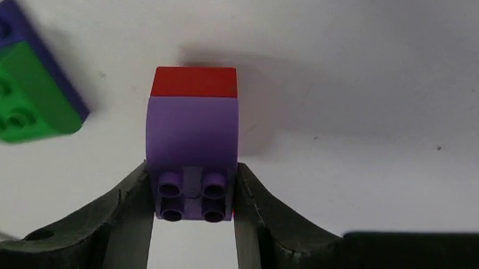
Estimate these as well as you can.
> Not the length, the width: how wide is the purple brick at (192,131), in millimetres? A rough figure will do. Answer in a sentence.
For the purple brick at (192,131), the width is 31 mm.
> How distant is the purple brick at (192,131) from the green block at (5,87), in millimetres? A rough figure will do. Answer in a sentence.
The distance from the green block at (5,87) to the purple brick at (192,131) is 78 mm.
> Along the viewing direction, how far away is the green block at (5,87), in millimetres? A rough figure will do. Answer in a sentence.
From where the picture was taken, the green block at (5,87) is about 137 mm away.
